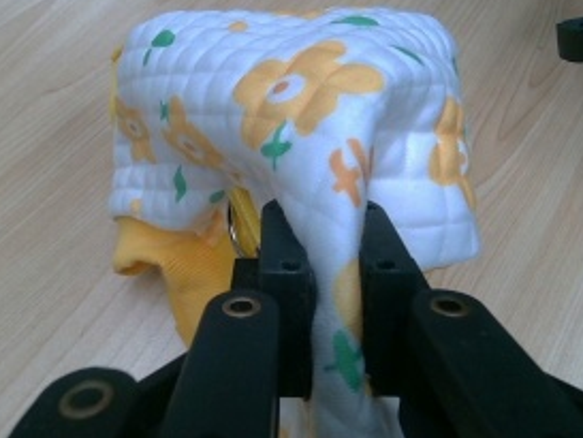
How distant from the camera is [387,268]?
8.2cm

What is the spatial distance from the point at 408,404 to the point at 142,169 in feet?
0.403

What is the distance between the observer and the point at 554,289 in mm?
251

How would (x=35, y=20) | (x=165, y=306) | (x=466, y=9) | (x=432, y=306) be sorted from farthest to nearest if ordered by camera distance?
1. (x=466, y=9)
2. (x=35, y=20)
3. (x=165, y=306)
4. (x=432, y=306)

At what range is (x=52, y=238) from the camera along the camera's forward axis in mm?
228

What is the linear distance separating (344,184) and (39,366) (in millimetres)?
189

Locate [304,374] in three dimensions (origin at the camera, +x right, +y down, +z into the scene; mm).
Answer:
(2, 28, 83)

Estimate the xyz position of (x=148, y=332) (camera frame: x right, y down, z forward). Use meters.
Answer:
(-0.068, 0.054, 0.218)

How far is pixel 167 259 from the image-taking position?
6.55 inches

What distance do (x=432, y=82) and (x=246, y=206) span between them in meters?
0.063

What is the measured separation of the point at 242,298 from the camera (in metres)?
0.075

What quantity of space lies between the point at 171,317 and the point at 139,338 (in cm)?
1.7

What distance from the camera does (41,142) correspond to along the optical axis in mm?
245

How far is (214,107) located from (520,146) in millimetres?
230

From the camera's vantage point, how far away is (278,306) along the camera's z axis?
0.080 meters

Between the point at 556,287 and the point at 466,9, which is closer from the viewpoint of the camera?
the point at 556,287

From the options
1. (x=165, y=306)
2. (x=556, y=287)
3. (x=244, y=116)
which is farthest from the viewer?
(x=556, y=287)

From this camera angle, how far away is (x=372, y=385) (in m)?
0.085

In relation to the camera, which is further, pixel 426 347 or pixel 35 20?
pixel 35 20

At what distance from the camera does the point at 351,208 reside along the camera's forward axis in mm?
86

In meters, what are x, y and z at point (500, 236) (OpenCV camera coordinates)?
(0.114, 0.009, 0.257)

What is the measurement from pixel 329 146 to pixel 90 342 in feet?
0.580

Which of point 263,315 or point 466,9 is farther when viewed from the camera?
point 466,9
